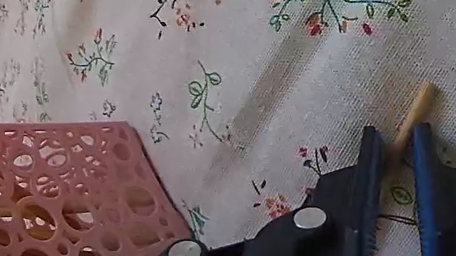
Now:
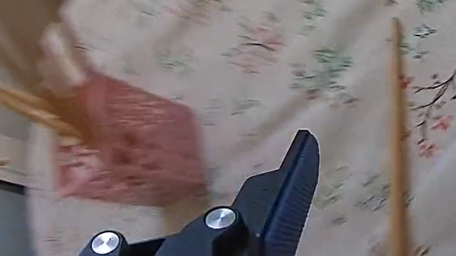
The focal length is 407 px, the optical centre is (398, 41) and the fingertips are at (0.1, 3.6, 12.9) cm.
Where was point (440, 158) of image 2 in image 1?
out of view
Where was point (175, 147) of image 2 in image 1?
[118, 202]
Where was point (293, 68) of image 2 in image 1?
out of view
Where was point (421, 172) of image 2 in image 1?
out of view
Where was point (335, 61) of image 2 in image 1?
out of view
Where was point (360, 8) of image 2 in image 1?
out of view
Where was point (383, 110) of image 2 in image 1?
out of view
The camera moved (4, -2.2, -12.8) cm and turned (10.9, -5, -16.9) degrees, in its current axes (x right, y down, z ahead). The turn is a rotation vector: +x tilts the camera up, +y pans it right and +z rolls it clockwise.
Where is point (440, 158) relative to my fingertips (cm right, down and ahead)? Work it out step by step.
Match in image 1: out of view, so can't triangulate
Estimated depth: about 22.6 cm
Right of the camera: about 2.4 cm
Down from the camera: about 6.7 cm
From the fingertips = (right, down, depth) - fingertips = (2.4, 6.7, 22.6) - (0.1, 3.6, 12.9) = (2.3, 3.1, 9.7) cm
If I closed now, would that point be between the fingertips? no
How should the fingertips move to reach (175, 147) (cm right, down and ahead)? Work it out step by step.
Match in image 1: (118, 202)
Lens distortion: too large to triangulate
Estimated depth: about 25.6 cm
Right of the camera: about -16.2 cm
Down from the camera: about 7.7 cm
From the fingertips = (right, down, depth) - fingertips = (-16.2, 7.7, 25.6) - (0.1, 3.6, 12.9) = (-16.3, 4.1, 12.7) cm
If I closed now, would that point be between the fingertips? no
